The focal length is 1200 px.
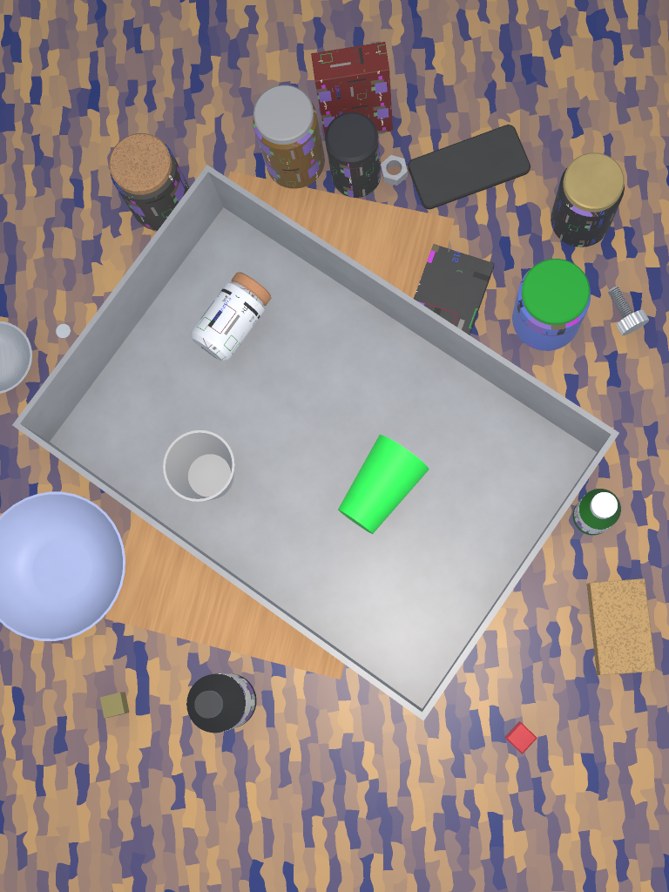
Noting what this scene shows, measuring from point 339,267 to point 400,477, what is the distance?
276mm

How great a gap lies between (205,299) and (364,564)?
0.408 m

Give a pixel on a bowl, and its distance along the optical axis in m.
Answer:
(57, 566), 1.533 m

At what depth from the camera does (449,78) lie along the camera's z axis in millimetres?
1621

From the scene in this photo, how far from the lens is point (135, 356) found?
1.578 metres

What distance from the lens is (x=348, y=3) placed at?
1.652 metres

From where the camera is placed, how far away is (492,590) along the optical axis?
1489 millimetres

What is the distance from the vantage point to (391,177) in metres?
1.583

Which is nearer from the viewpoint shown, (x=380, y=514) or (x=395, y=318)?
(x=380, y=514)

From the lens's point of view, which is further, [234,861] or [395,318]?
[395,318]

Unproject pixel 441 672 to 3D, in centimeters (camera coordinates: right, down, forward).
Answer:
(13.1, 27.7, 147.6)

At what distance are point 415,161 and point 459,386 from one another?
1.016 feet

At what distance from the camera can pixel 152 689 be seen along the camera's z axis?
4.922ft

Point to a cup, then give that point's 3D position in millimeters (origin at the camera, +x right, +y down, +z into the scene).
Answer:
[381, 483], at (57, 46, 1454)

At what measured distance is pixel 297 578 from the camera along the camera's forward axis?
59.42 inches

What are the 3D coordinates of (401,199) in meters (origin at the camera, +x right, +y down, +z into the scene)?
(0.088, -0.327, 1.595)

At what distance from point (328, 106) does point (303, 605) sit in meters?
0.629

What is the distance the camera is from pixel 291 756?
1473 millimetres

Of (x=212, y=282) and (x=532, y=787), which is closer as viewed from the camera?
(x=532, y=787)
